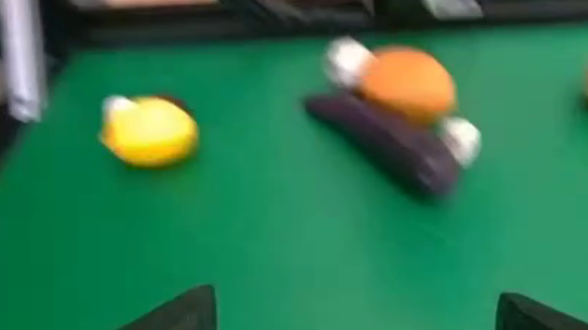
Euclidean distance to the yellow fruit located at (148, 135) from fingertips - 316 mm
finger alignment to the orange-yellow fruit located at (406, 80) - 60 mm right, 30 mm up
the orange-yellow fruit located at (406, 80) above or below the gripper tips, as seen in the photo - above
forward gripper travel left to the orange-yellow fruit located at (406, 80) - 304 mm
